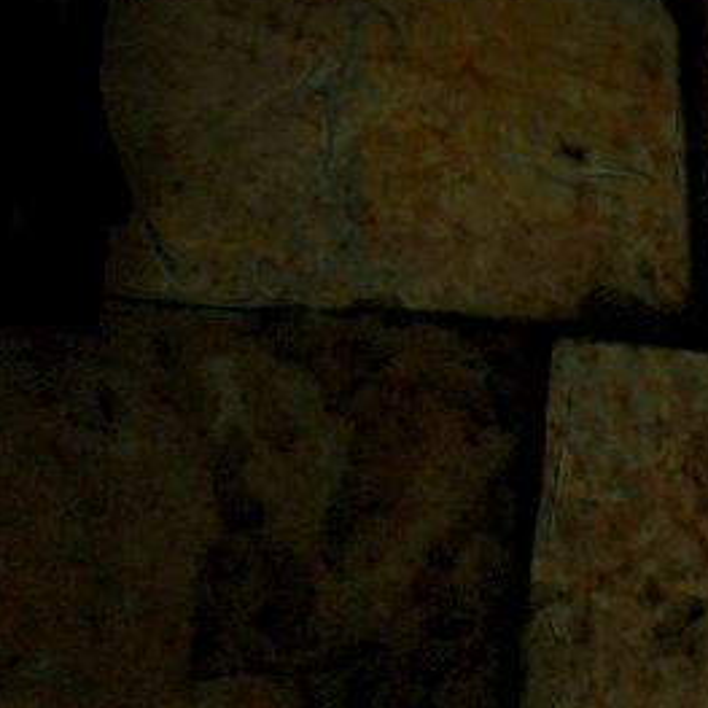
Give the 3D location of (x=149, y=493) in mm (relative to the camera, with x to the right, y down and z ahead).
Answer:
(-252, 178, 1127)

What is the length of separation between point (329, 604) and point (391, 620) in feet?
0.28

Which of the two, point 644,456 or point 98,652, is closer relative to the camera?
point 98,652

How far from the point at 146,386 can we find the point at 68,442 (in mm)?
115

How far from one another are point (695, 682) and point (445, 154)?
84 cm

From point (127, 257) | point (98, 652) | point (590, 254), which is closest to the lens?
point (98, 652)

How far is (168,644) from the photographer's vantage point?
110 cm

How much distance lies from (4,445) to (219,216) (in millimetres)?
395

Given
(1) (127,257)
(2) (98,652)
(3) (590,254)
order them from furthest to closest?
(3) (590,254), (1) (127,257), (2) (98,652)

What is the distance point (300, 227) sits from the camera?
1.22m

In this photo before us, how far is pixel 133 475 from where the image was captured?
1129 millimetres

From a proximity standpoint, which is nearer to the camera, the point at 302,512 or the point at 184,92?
the point at 302,512

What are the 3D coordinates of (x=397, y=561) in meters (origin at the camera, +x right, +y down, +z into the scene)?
(0.06, 0.28, 1.15)

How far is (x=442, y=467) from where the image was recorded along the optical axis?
1.18 metres

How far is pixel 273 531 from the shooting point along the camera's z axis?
1.14 m

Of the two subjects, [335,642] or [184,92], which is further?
[184,92]

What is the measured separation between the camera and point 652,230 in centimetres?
129

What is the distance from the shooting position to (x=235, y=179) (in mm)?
1216

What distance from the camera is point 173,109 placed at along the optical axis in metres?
1.22

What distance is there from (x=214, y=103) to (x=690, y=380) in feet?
2.62

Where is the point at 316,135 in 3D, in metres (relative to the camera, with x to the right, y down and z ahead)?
(-0.05, -0.31, 1.24)

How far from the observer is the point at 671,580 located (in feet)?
3.90

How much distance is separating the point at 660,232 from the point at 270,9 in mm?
665
